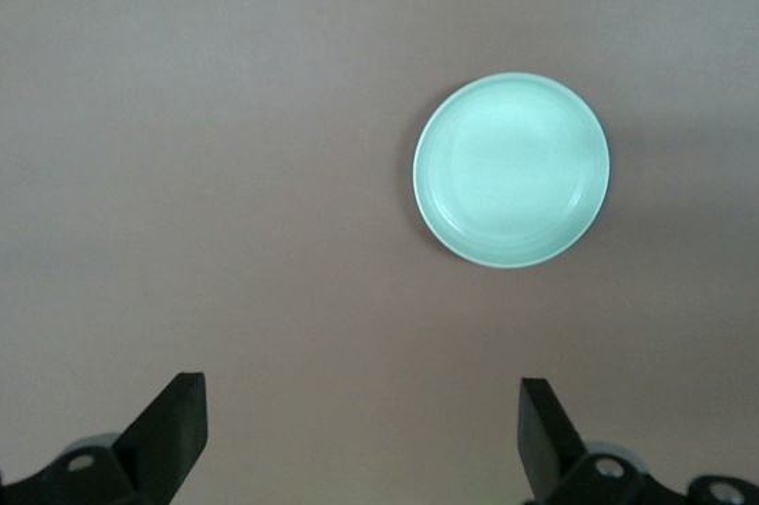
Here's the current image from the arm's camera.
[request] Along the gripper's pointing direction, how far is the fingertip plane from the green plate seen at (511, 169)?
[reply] 405 mm
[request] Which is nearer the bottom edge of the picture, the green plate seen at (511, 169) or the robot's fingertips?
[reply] the robot's fingertips
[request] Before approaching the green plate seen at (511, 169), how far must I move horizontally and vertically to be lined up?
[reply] 130 mm right, then 63 mm up
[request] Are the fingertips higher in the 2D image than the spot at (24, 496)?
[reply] yes
